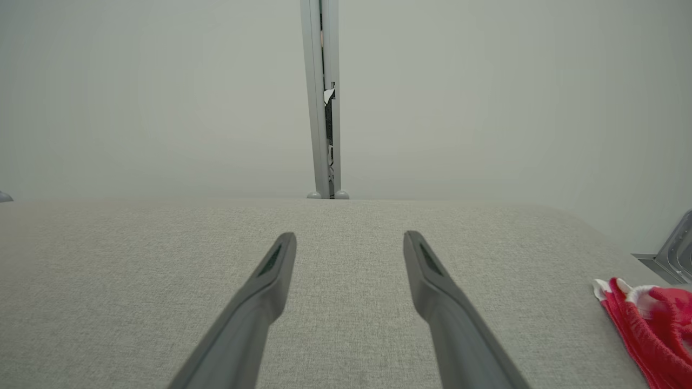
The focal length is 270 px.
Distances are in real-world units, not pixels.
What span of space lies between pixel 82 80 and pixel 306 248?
72.5 centimetres

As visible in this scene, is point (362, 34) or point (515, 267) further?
point (362, 34)

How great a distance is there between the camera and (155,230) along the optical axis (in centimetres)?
32.1

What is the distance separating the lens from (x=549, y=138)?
0.603 m

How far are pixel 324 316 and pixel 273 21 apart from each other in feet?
1.880

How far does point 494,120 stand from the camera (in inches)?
23.36

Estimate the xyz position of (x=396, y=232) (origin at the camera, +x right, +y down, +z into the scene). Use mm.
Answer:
(60, 20, 322)

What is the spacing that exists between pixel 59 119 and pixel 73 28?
0.230 m

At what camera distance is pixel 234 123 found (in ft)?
2.052

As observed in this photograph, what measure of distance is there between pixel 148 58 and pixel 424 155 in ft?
2.142

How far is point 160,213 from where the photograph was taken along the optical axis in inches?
14.41

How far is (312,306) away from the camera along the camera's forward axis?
0.221 m

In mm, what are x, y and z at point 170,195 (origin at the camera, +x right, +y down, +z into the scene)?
(-485, -57, 727)

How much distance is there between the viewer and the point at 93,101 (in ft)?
1.992

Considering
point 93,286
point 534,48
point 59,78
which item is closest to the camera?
point 93,286

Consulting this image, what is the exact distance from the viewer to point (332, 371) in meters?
0.176

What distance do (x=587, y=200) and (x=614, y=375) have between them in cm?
68.1

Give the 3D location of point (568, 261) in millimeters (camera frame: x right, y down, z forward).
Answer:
(240, 49, 283)

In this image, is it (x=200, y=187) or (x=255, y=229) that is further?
(x=200, y=187)

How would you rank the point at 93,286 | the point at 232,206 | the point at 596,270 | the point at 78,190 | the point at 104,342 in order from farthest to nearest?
the point at 78,190 → the point at 232,206 → the point at 596,270 → the point at 93,286 → the point at 104,342

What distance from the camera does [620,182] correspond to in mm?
644

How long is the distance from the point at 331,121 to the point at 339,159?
9.4 centimetres

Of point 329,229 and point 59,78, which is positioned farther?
point 59,78
